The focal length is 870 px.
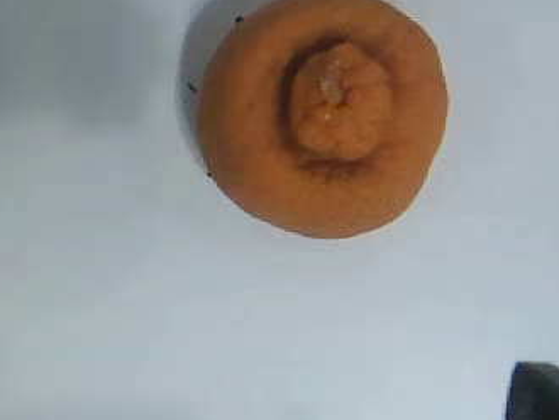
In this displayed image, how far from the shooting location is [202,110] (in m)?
0.292

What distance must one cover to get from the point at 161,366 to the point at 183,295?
2.8cm

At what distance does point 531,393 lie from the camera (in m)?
0.117

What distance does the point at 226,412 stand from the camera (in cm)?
32.3

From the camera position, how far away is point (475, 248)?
32.6 cm

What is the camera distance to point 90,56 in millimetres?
310

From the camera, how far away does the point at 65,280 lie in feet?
1.032

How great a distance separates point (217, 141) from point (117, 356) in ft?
0.306

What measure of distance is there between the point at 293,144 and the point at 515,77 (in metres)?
0.098

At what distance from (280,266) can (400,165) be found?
6.6 cm

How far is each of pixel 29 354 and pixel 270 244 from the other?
98 mm

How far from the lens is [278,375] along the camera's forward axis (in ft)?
1.060

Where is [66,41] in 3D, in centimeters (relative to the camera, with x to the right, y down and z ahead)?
(-7.8, -6.2, 30.9)

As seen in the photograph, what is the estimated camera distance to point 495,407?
0.329 m

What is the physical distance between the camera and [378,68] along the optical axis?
0.885ft

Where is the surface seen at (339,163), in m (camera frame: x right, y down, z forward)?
(0.018, -0.015, 0.274)

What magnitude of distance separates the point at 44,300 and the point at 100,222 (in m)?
0.036

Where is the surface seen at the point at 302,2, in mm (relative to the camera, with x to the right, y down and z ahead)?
(7, -67, 281)
